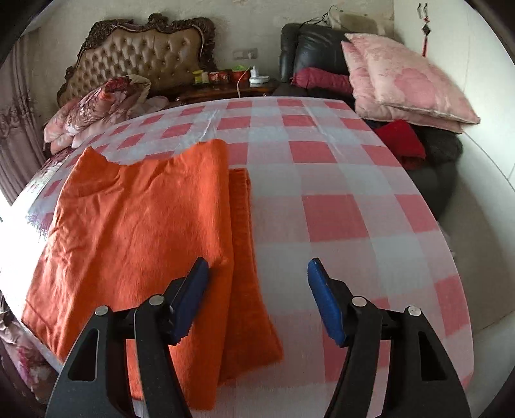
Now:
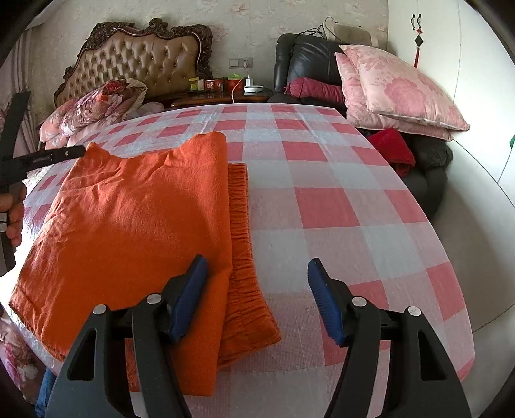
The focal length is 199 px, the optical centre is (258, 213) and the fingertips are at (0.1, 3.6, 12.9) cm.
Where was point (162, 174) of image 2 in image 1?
[162, 182]
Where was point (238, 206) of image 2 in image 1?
[239, 215]
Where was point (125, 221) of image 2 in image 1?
[126, 234]
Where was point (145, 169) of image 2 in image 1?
[144, 178]
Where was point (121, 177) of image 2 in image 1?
[121, 186]
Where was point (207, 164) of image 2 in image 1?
[208, 171]
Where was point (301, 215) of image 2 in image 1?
[308, 225]
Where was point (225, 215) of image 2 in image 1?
[227, 224]
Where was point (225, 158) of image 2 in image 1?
[226, 165]
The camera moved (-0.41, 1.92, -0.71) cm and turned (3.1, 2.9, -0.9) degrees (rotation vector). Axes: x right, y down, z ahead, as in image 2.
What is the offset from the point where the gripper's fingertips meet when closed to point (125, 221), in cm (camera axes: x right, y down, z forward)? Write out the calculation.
In image 1: (126, 234)
Lens distortion: too large to triangulate
Estimated depth ≈ 13.8 cm
Right of the camera ≈ -11.1 cm
Down from the camera ≈ 0.7 cm
Offset = (right, down, depth) − fingertips = (-11.1, 0.7, 13.8) − (0.1, 3.6, 12.9) = (-11.2, -2.9, 0.9) cm
If I closed now, would that point be between the fingertips? no
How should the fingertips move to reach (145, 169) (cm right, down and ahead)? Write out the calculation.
In image 1: (144, 178)
Lens distortion: too large to triangulate
Estimated depth ≈ 18.6 cm
Right of the camera ≈ -12.3 cm
Down from the camera ≈ -4.7 cm
Offset = (right, down, depth) − fingertips = (-12.3, -4.7, 18.6) − (0.1, 3.6, 12.9) = (-12.4, -8.3, 5.7) cm
If I closed now, would that point be between the fingertips? no
